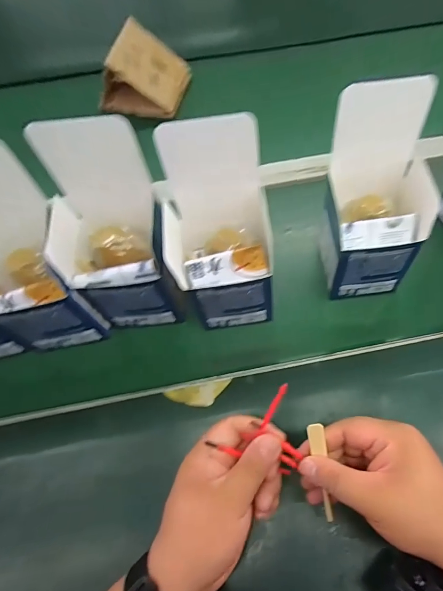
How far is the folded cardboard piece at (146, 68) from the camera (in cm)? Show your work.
Opposite edges: (132, 16), (132, 115)
Physical span ≈ 14.5 cm
Span in the image = 115 - 16 = 99 px
Focal length ≈ 350 px
Depth = focal length · physical span / span in the image = 350 · 14.5 / 99 = 51.3 cm
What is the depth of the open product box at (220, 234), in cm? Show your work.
Opposite edges: (200, 117), (226, 327)
Physical span ≈ 20.1 cm
Span in the image = √((226 - 200)² + (327 - 117)²) = 212 px
Depth = focal length · physical span / span in the image = 350 · 20.1 / 212 = 33.2 cm
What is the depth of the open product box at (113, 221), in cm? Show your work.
Opposite edges: (80, 116), (124, 328)
Physical span ≈ 21.1 cm
Span in the image = √((124 - 80)² + (328 - 116)²) = 217 px
Depth = focal length · physical span / span in the image = 350 · 21.1 / 217 = 34.0 cm
